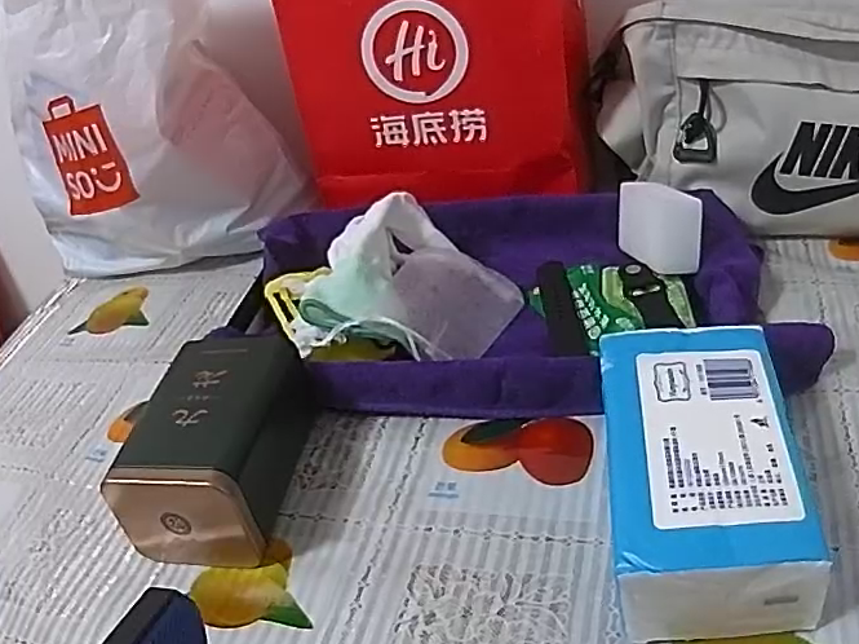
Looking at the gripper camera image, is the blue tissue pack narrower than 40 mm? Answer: no
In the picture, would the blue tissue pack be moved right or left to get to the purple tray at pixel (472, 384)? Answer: left
